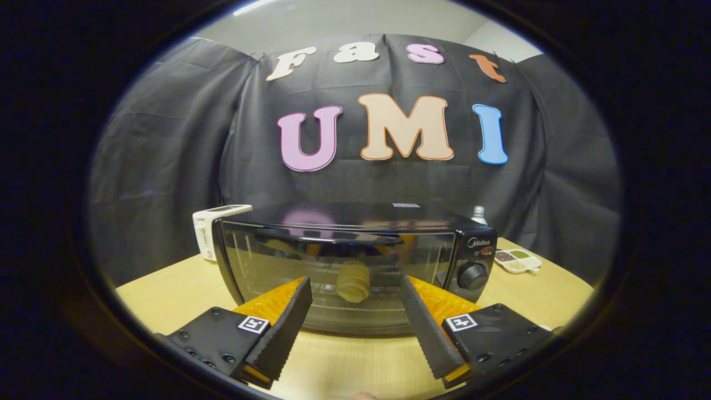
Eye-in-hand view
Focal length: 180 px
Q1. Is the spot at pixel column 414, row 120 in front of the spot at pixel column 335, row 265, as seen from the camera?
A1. Nope.

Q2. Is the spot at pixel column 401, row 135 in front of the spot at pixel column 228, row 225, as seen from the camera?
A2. Nope.

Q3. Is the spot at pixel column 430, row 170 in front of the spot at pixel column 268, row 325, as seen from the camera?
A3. Nope.

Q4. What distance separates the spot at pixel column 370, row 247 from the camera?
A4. About 153 mm.

